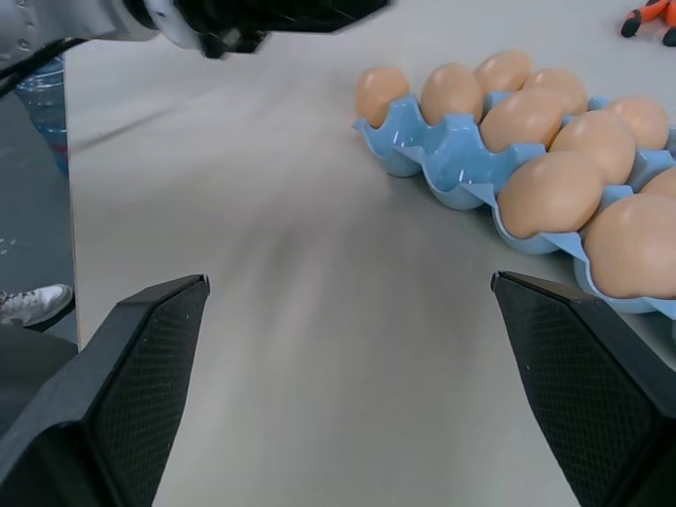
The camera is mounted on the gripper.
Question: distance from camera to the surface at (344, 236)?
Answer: Roughly 23.6 cm.

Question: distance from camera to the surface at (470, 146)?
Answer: Roughly 24.9 cm.

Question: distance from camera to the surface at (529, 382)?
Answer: Roughly 8.6 cm.

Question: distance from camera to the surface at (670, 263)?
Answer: Roughly 18.1 cm.

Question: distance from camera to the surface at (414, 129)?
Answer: Roughly 27.6 cm.

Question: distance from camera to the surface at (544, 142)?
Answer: Roughly 24.3 cm.

